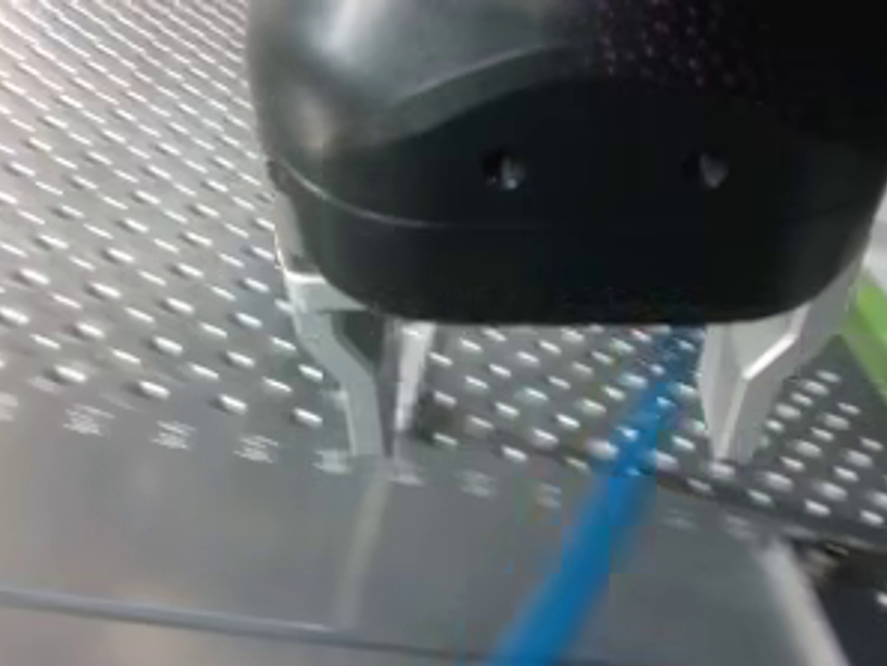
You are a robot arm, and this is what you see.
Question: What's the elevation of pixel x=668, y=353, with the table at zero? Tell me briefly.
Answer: Measured up from the table, pixel x=668, y=353 is at 0.0 inches.

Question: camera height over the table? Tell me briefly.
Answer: The lens's height over the table is 6.4 inches.

